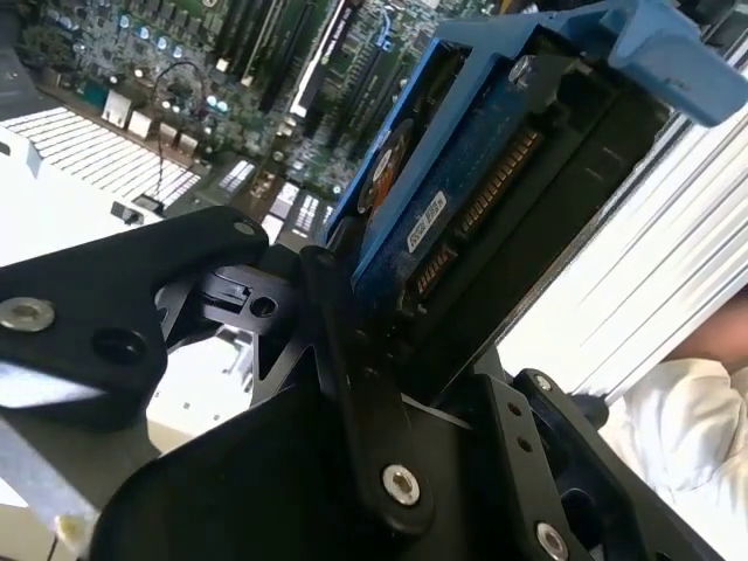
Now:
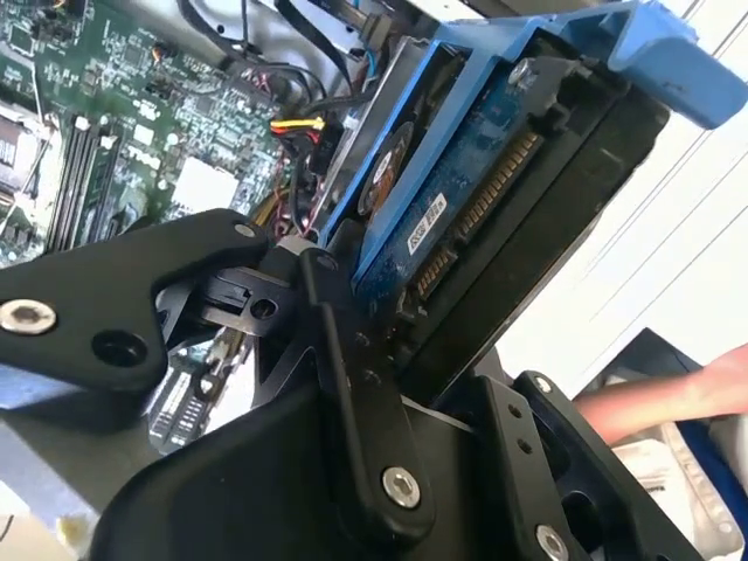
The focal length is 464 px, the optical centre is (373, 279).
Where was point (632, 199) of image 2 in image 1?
out of view
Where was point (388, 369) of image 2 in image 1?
on the gripper
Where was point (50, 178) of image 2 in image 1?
out of view
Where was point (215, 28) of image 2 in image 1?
out of view
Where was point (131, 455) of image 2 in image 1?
on the gripper
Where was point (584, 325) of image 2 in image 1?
out of view
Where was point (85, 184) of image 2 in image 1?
out of view
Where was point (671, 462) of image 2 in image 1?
out of view
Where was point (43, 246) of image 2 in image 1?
[214, 40]
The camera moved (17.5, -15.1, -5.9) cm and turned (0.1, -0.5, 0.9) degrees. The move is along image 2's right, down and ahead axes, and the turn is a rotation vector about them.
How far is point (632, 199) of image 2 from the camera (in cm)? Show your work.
Same point in image 1: out of view, so can't triangulate
Estimated depth ≈ 40.7 cm
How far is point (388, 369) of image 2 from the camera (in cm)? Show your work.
Same point in image 1: it moves with the camera, so can't triangulate
Estimated depth ≈ 8.5 cm
